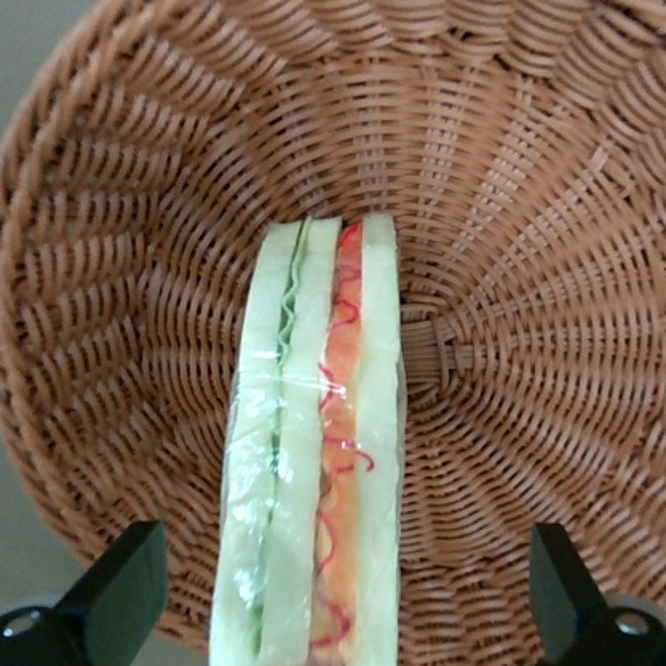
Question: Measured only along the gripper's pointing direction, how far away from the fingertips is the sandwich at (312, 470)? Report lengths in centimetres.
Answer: Approximately 1.2 centimeters.

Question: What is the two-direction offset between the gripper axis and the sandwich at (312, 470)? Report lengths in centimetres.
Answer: Move the gripper 1.2 centimeters to the left and 1.2 centimeters up.

